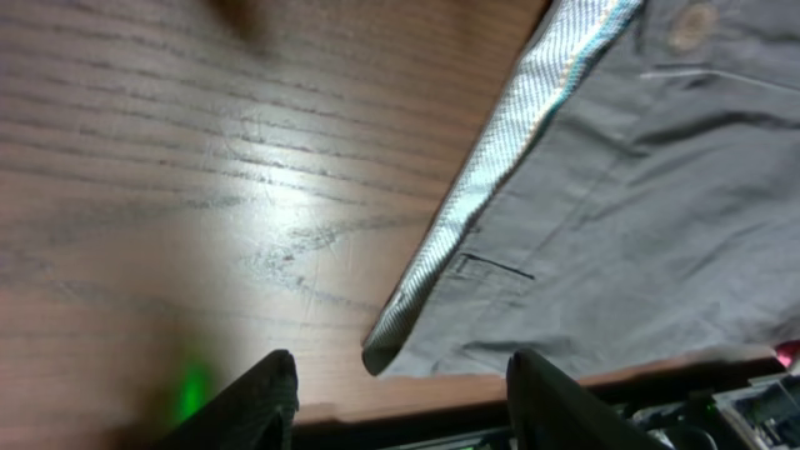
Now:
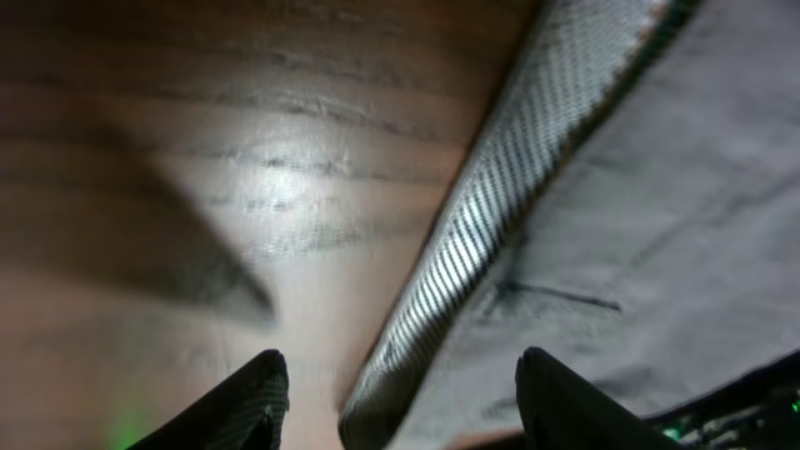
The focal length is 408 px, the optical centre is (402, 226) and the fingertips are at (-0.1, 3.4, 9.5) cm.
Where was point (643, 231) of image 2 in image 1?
[540, 230]
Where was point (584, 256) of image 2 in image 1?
[510, 242]
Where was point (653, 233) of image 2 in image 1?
[546, 231]
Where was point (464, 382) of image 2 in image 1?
[444, 314]
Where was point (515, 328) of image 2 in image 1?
[475, 283]
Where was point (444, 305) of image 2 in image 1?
[435, 267]
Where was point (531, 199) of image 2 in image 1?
[482, 209]
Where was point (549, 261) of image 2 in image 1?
[491, 244]
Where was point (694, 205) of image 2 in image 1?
[563, 217]
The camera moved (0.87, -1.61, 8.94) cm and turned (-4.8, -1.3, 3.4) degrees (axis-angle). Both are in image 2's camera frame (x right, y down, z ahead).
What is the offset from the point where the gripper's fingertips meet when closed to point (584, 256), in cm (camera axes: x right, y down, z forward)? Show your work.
Match in image 1: (510, 242)
Lens distortion: small
Without the rotation = (510, 242) rotated by (4.8, 1.3, -3.4) degrees = (520, 201)
Disparity in x = 520 - 584 = -64 px
Pixels from centre = 520 - 402 = 118 px
Depth = (focal length * move right - pixels from centre * move ahead) / disparity = (408 * 0.87 - 118 * 8.94) / (-64) = (354.96 - 1054.92) / (-64) = -699.96 / (-64) = 10.9 cm
Right of the camera = (x - centre x) * depth / focal length = (584 - 402) * 10.9 / 408 = 4.9 cm
Down from the camera = (y - centre y) * depth / focal length = (256 - 226) * 10.9 / 408 = 0.8 cm
From the fingertips = (right, down, depth) - fingertips = (4.9, 0.8, 10.9) - (-0.1, 3.4, 9.5) = (5.0, -2.6, 1.4) cm
Would closing now pinch that exact spot? no
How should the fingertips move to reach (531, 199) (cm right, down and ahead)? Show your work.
Match in image 1: (482, 209)
Lens distortion: small
Without the rotation = (482, 209) rotated by (4.8, 1.3, -3.4) degrees = (490, 169)
Disparity in x = 490 - 531 = -41 px
Pixels from centre = 490 - 402 = 88 px
Depth = (focal length * move right - pixels from centre * move ahead) / disparity = (408 * 0.87 - 88 * 8.94) / (-41) = (354.96 - 786.72) / (-41) = -431.76 / (-41) = 10.5 cm
Right of the camera = (x - centre x) * depth / focal length = (531 - 402) * 10.5 / 408 = 3.3 cm
Down from the camera = (y - centre y) * depth / focal length = (199 - 226) * 10.5 / 408 = -0.7 cm
From the fingertips = (right, down, depth) - fingertips = (3.3, -0.7, 10.5) - (-0.1, 3.4, 9.5) = (3.4, -4.1, 1.0) cm
Would closing now pinch that exact spot? no
